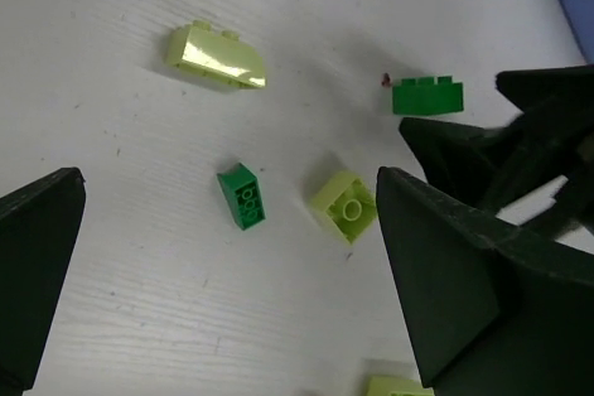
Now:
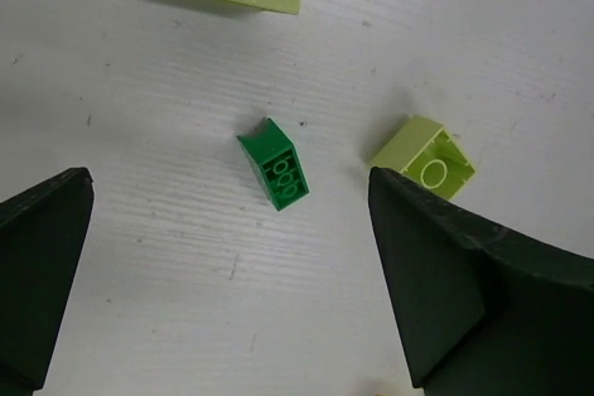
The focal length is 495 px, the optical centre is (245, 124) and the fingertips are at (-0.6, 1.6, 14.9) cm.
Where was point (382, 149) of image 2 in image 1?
[317, 192]
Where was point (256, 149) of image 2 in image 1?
[231, 180]
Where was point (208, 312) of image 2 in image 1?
[185, 312]
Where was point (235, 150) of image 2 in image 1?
[214, 184]
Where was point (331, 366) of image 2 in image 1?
[278, 374]
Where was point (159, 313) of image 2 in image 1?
[147, 309]
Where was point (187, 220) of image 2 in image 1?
[176, 232]
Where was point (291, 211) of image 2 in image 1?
[252, 232]
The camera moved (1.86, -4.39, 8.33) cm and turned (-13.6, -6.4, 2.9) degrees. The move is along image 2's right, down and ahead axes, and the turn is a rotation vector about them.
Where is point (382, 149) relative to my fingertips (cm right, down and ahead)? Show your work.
Same point in image 1: (317, 192)
Lens distortion: small
Without the rotation = (317, 192) rotated by (13.6, 6.4, -2.9) degrees = (375, 69)
Shift in y = 69 - 149 = -80 px
Pixels from centre = 69 - 124 = -55 px
Depth = (focal length × move down - pixels from centre × move ahead) / shift = (495 × (-4.39) - (-55) × 8.33) / (-80) = (-2173.05 - (-458.15)) / (-80) = -1714.9 / (-80) = 21.4 cm
Right of the camera = (x - centre x) × depth / focal length = (382 - 245) × 21.4 / 495 = 5.9 cm
Down from the camera = (y - centre y) × depth / focal length = (149 - 124) × 21.4 / 495 = 1.1 cm
Offset = (right, down, depth) - fingertips = (5.9, 1.1, 21.4) - (-0.6, 1.6, 14.9) = (6.5, -0.5, 6.5) cm
Between the fingers? no
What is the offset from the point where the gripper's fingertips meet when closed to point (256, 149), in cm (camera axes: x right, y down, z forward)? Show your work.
Same point in image 1: (231, 180)
Lens distortion: small
Without the rotation = (231, 180) rotated by (13.6, 6.4, -2.9) degrees = (287, 61)
Shift in y = 61 - 149 = -88 px
Pixels from centre = 61 - 124 = -63 px
Depth = (focal length × move down - pixels from centre × move ahead) / shift = (495 × (-4.39) - (-63) × 8.33) / (-88) = (-2173.05 - (-524.79)) / (-88) = -1648.26 / (-88) = 18.7 cm
Right of the camera = (x - centre x) × depth / focal length = (256 - 245) × 18.7 / 495 = 0.4 cm
Down from the camera = (y - centre y) × depth / focal length = (149 - 124) × 18.7 / 495 = 0.9 cm
Offset = (right, down, depth) - fingertips = (0.4, 0.9, 18.7) - (-0.6, 1.6, 14.9) = (1.0, -0.7, 3.8) cm
Between the fingers? no
